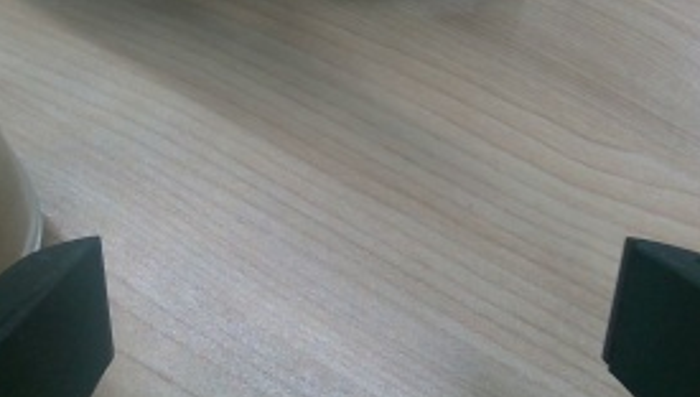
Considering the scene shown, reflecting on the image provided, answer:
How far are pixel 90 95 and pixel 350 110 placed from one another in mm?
54

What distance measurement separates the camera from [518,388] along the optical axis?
0.290ft

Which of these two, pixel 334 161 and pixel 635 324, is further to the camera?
pixel 334 161

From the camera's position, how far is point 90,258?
63 mm

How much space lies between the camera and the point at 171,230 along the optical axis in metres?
0.097

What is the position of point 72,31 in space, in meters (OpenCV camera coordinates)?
(-0.063, -0.038, 0.122)

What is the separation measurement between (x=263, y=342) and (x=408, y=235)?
0.033 m

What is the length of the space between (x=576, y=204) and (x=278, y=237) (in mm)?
58

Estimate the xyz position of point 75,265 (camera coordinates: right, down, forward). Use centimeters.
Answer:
(-3.1, 0.8, 5.9)

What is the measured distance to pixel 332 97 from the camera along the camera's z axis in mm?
120

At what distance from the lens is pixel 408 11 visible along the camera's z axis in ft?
0.458

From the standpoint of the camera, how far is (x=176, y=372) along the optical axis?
3.25 inches

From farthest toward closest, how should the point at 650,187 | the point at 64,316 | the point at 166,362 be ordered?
the point at 650,187 → the point at 166,362 → the point at 64,316

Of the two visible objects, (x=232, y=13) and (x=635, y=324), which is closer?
(x=635, y=324)

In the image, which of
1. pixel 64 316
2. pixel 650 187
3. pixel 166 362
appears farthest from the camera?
pixel 650 187

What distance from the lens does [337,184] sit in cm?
10.7

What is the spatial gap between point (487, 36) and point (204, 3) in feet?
0.225

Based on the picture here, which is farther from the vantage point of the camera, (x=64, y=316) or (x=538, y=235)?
(x=538, y=235)

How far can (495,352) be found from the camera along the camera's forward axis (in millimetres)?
91

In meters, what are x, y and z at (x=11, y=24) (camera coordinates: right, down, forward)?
(-0.077, -0.040, 0.121)

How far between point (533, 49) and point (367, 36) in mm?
40

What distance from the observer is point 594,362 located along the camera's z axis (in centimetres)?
9.3

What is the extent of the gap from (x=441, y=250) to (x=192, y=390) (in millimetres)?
49
